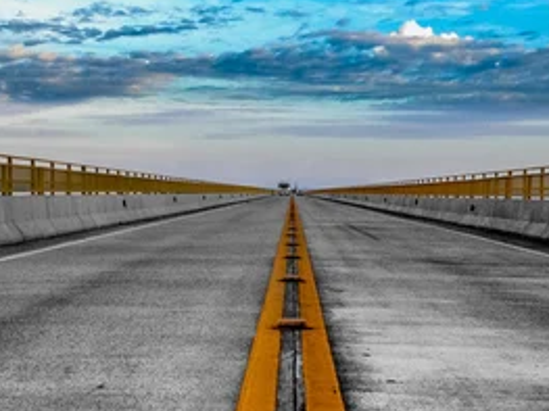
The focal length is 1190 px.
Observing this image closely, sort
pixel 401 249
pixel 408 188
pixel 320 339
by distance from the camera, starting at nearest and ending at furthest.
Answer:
pixel 320 339
pixel 401 249
pixel 408 188

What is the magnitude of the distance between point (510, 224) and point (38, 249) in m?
16.4

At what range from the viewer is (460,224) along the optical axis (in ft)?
127

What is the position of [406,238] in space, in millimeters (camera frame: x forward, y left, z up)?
(24528, -2697, -689)

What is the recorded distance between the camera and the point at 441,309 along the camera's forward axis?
1030 centimetres

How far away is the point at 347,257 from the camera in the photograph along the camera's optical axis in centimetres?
1768

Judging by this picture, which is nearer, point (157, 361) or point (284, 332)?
point (157, 361)

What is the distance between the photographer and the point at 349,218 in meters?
44.1

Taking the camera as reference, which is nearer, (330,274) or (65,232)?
(330,274)

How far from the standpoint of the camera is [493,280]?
13.7 meters

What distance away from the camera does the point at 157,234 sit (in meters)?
25.6

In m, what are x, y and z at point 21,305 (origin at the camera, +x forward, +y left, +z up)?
(10.31, 2.19, -0.87)

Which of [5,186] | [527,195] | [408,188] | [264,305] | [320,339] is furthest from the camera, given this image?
[408,188]

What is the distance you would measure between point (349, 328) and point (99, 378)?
2.78 m

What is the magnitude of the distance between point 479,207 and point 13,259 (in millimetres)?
25569

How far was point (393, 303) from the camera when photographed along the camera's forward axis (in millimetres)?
10793

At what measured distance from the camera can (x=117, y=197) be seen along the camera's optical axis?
40.6 metres

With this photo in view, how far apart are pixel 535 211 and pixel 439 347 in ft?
73.6

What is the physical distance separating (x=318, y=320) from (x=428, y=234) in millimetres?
18176

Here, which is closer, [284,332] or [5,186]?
[284,332]

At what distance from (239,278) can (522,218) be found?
1895 centimetres

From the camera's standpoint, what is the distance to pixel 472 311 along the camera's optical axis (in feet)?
33.3

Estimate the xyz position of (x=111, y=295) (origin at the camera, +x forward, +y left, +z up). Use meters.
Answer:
(11.26, 1.54, -0.85)
